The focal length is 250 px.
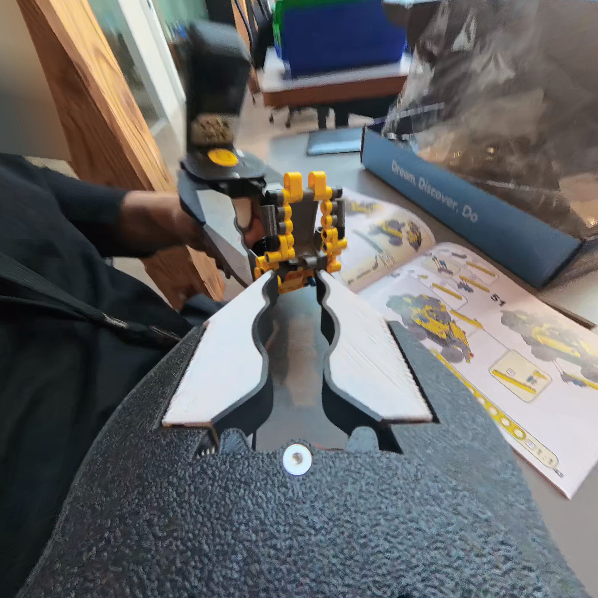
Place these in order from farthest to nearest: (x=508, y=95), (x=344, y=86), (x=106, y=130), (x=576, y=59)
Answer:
1. (x=106, y=130)
2. (x=344, y=86)
3. (x=508, y=95)
4. (x=576, y=59)

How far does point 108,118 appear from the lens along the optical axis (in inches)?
23.23

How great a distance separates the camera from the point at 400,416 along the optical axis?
0.210 ft

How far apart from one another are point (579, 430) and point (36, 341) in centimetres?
36.3

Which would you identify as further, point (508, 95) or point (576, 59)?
point (508, 95)

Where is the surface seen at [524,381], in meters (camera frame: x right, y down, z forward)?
(0.162, 0.059, 0.180)

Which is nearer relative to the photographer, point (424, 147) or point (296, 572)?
point (296, 572)

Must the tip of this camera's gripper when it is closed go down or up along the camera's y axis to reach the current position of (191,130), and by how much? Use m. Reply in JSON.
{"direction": "up", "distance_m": 0.132}

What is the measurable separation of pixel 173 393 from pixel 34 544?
0.15m

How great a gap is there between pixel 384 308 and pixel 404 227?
11.4 centimetres

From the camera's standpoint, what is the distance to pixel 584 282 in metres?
0.23

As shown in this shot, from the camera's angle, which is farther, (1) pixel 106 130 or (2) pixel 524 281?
(1) pixel 106 130

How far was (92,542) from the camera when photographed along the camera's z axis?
41 millimetres

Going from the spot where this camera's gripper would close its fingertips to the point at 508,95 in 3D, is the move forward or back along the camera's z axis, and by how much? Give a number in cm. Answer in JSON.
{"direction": "forward", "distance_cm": 12.7}

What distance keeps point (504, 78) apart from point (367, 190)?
178mm

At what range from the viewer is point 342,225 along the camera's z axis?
157 millimetres

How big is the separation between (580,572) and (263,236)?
0.30 metres

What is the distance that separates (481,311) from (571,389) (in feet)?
0.24

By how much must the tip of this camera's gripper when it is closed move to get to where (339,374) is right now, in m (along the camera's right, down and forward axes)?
(0.012, 0.037, -0.078)

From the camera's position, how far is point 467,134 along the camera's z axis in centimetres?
29.0

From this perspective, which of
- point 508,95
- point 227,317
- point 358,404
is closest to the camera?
point 358,404

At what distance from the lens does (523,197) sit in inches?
8.63

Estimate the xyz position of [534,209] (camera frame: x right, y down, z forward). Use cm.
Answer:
(20.4, -7.8, 21.8)

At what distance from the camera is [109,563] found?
39 millimetres

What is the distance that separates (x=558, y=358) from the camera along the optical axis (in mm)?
188

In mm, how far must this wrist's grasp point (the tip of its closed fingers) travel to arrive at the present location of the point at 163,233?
237

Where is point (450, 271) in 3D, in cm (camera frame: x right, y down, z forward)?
(14.4, -2.7, 23.9)
